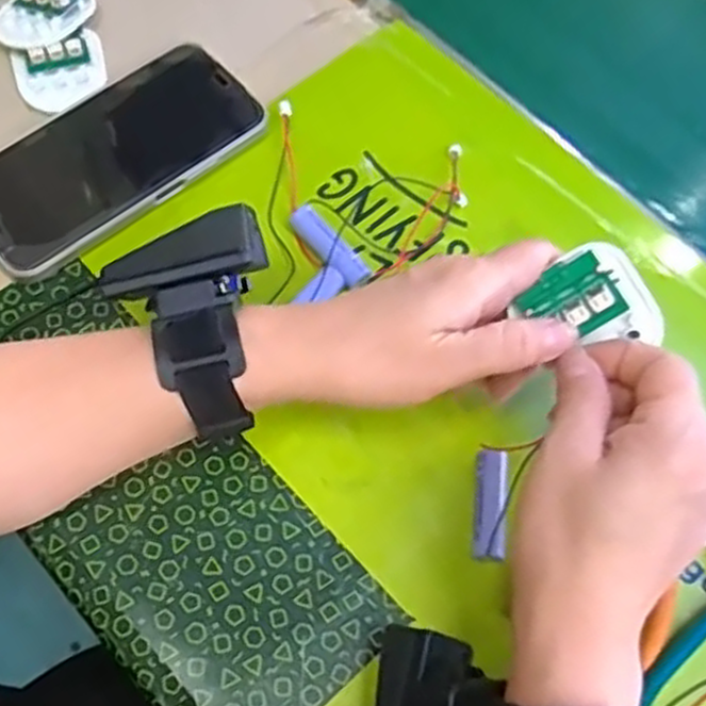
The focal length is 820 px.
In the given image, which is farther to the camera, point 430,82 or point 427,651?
point 430,82

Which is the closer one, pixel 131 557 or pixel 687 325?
pixel 131 557

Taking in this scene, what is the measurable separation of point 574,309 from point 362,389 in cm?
9.1

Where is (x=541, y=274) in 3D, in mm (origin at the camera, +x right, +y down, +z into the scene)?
(75, -31, 343)

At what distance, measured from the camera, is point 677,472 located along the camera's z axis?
0.926ft

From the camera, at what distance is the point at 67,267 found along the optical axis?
0.407 m

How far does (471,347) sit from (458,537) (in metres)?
0.093

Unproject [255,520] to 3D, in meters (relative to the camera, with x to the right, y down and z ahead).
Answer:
(-0.044, 0.075, 0.361)

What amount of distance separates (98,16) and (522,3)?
2.344 feet

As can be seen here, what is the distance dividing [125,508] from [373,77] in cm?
27.6

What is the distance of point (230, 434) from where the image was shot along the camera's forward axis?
0.377m

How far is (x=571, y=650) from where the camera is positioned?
27.7cm

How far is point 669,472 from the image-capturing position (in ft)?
0.924

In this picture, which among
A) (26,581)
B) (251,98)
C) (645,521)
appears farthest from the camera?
(26,581)

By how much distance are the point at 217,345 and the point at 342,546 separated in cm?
10.9

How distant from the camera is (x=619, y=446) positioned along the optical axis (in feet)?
0.968

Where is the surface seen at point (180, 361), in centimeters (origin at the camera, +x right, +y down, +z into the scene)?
(-6.8, 0.4, 32.0)

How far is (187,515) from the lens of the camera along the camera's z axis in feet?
1.175

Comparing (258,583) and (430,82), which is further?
(430,82)

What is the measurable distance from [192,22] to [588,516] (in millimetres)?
368

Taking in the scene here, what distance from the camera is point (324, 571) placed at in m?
0.354

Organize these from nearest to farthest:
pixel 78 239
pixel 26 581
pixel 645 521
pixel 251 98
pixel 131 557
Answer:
pixel 645 521 → pixel 131 557 → pixel 78 239 → pixel 251 98 → pixel 26 581

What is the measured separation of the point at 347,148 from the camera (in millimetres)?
456
